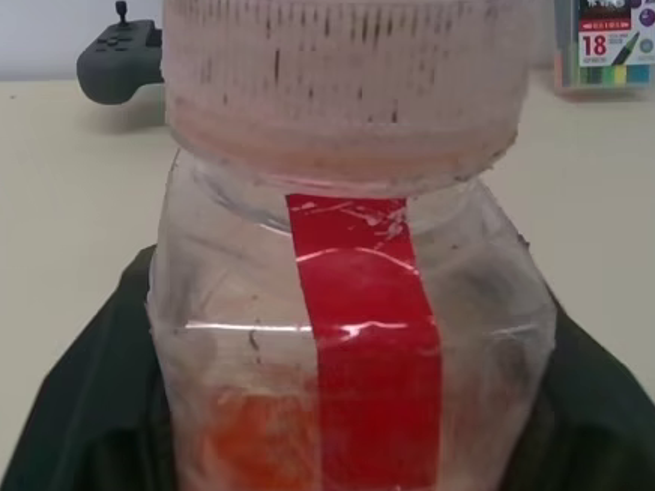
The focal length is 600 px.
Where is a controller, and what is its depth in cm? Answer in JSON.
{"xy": [120, 63], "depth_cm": 39.2}
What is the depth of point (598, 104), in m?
0.475
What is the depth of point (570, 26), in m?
0.470
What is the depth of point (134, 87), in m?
0.401
